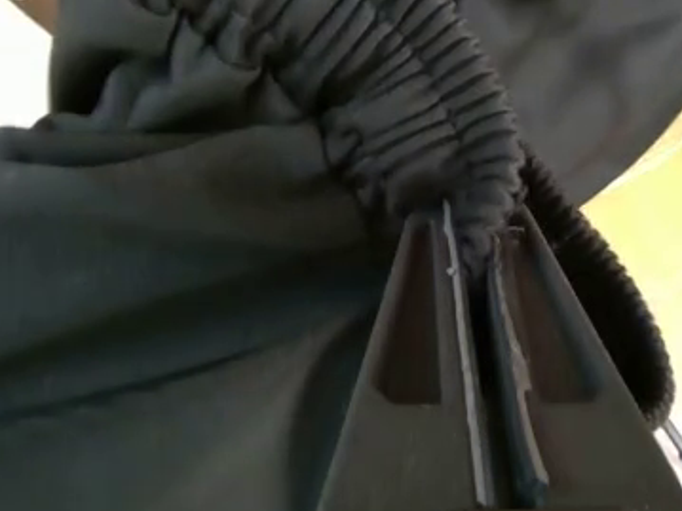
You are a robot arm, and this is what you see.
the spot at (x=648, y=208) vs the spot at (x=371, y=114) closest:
spot at (x=371, y=114)
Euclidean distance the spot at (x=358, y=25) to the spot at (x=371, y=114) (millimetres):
19
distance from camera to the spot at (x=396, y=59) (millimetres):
132
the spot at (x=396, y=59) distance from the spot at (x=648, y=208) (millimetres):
1316
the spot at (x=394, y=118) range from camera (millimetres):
136
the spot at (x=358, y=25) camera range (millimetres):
131
